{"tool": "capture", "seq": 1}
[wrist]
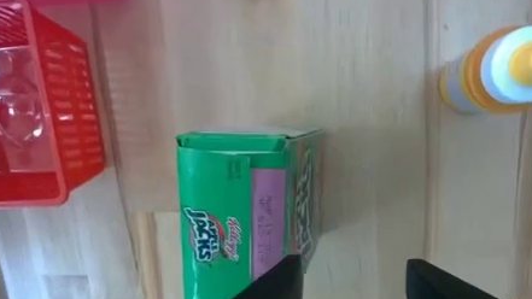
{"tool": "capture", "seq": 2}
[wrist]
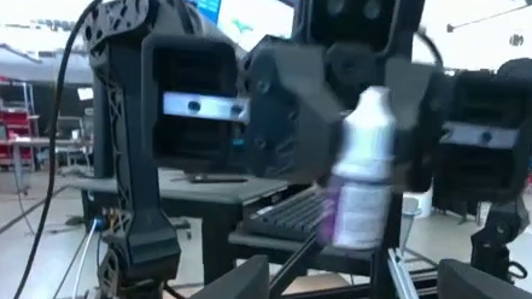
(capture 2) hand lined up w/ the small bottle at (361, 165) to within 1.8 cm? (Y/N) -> N
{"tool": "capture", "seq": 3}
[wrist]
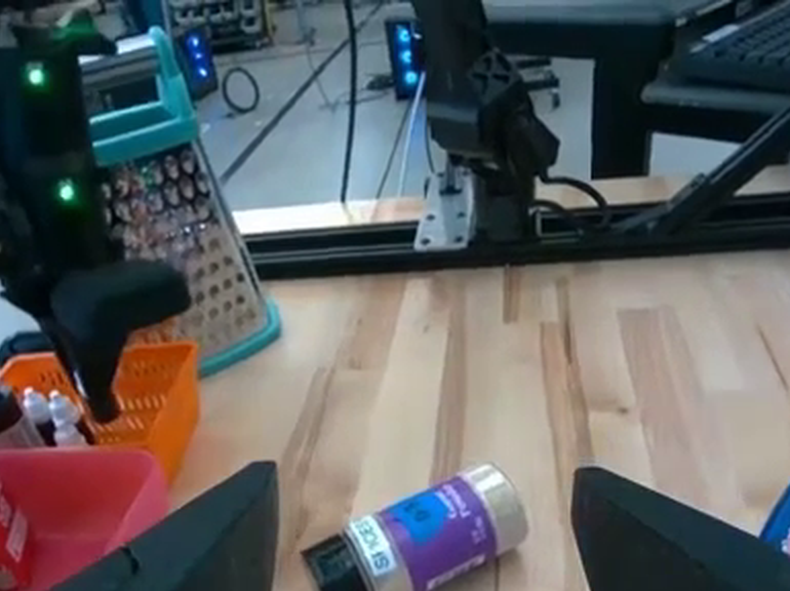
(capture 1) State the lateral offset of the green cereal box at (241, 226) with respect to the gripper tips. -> 3.8 cm to the left or so.
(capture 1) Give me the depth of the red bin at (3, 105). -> Estimated at 27.1 cm.
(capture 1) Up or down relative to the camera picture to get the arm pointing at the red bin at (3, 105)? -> Move the hand up.
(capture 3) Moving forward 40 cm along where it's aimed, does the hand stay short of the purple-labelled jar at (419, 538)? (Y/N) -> N
